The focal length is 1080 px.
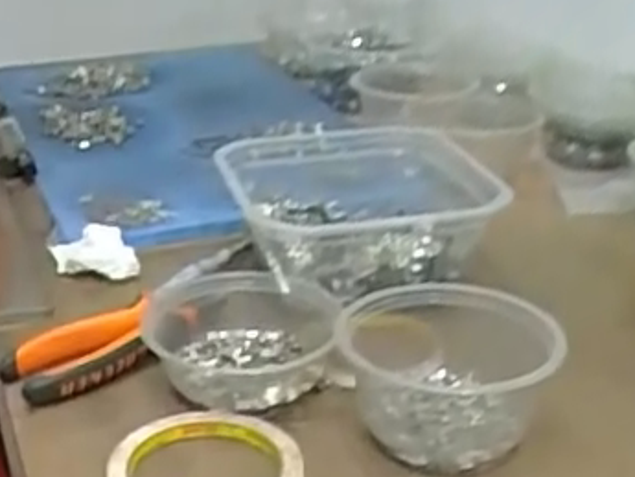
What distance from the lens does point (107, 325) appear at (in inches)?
24.96

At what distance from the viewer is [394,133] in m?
0.798

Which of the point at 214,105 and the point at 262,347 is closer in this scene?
the point at 262,347

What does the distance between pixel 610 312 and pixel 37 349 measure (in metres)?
0.366

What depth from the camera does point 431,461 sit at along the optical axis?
1.804ft

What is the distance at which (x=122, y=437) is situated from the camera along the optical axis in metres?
0.569

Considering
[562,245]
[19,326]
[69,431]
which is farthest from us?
[562,245]

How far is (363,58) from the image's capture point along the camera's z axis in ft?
3.647

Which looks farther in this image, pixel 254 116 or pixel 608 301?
pixel 254 116

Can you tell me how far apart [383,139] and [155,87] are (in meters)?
0.376

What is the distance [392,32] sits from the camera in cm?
112.1

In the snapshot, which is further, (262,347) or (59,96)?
(59,96)

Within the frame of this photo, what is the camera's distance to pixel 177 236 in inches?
31.59

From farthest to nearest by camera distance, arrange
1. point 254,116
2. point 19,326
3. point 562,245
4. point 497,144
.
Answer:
point 254,116 > point 497,144 > point 562,245 > point 19,326

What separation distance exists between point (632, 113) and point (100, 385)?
0.527m

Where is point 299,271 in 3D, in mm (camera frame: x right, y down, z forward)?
(-12, 21, 690)

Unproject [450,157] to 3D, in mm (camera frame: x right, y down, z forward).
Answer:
(98, -60, 810)

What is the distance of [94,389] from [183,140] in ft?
1.293

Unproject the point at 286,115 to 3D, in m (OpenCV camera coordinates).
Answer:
(-0.031, -0.122, 1.071)

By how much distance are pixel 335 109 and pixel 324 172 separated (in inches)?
11.28

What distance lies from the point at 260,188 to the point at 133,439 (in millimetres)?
256

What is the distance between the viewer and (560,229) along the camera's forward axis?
854 mm

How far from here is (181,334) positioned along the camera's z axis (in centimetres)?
65.6
